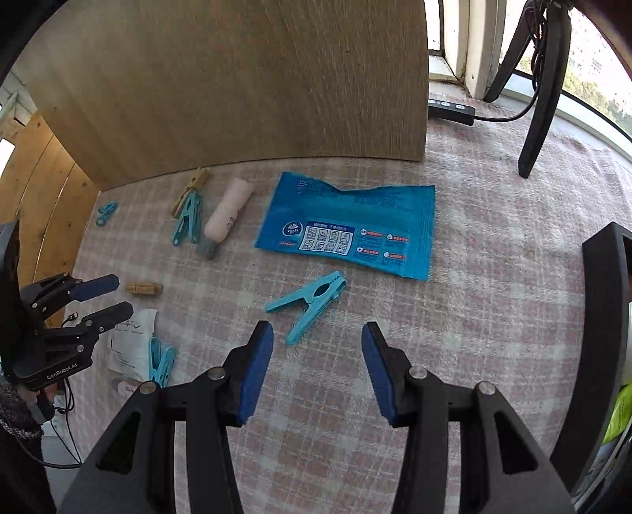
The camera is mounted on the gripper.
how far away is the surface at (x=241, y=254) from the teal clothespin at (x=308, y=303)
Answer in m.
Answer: 0.073 m
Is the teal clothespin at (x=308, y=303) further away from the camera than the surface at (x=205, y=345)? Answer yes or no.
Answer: no
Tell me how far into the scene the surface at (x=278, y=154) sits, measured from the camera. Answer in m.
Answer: 0.198 m
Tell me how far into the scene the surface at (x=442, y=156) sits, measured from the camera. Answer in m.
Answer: 0.164 m
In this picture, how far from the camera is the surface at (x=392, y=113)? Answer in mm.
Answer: 137 mm
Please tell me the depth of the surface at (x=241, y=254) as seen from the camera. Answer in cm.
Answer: 18.4 cm
